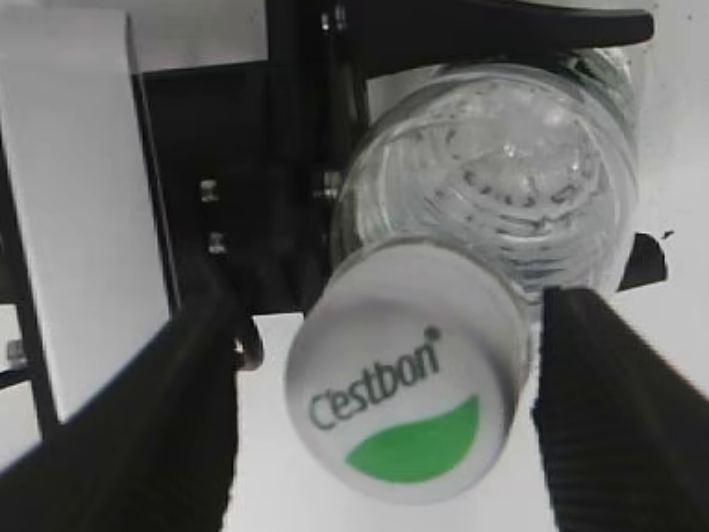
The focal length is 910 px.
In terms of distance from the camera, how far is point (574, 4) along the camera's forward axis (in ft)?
0.85

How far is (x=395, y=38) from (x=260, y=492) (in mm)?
225

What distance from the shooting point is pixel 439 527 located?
352mm

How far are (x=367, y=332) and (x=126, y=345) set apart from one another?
5.8cm

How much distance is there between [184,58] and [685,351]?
19.1cm

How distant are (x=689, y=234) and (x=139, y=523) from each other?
0.23m

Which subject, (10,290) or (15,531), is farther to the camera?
(10,290)

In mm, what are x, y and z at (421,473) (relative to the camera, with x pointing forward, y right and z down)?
(124, 9, 27)

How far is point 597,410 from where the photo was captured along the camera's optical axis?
94 millimetres

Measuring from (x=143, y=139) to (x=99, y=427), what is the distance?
2.93 inches

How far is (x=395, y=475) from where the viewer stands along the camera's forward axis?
4.92 inches

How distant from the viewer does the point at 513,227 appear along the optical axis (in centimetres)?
16.7

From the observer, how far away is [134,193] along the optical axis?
0.15 metres

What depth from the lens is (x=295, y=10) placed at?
207 mm

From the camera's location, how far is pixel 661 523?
76 millimetres

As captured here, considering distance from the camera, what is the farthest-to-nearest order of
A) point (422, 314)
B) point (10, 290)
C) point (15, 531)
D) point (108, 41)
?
point (10, 290) → point (108, 41) → point (422, 314) → point (15, 531)

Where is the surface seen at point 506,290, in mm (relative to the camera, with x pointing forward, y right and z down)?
(127, 21, 3)

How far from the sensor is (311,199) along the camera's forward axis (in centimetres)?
20.6

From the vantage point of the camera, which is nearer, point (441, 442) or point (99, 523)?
point (99, 523)

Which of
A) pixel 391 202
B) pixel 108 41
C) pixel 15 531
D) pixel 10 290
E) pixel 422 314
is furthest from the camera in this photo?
pixel 10 290

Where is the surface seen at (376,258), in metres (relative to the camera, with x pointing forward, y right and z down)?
(0.128, 0.003, -0.001)

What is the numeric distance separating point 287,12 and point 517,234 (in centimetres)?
8.1

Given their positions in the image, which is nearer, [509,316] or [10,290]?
[509,316]
